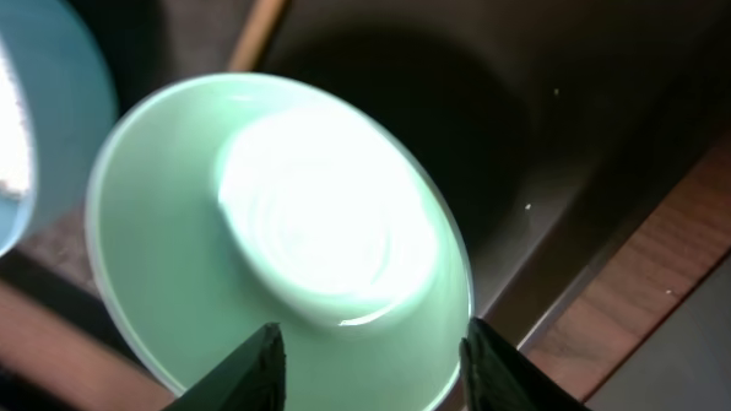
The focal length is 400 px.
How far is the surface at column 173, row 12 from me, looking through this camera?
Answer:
approximately 5.7 in
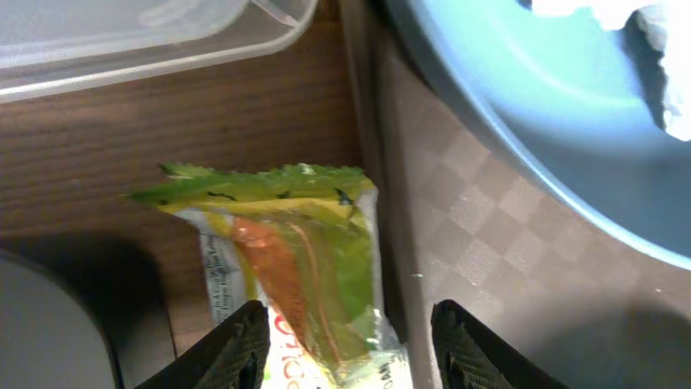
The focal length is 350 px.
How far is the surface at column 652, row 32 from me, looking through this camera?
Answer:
approximately 4.0 in
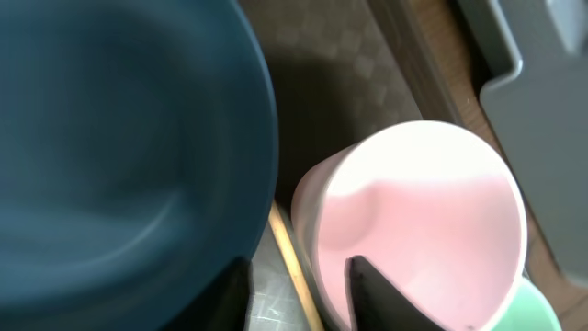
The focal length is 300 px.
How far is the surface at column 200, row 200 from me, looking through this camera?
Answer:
approximately 5.8 in
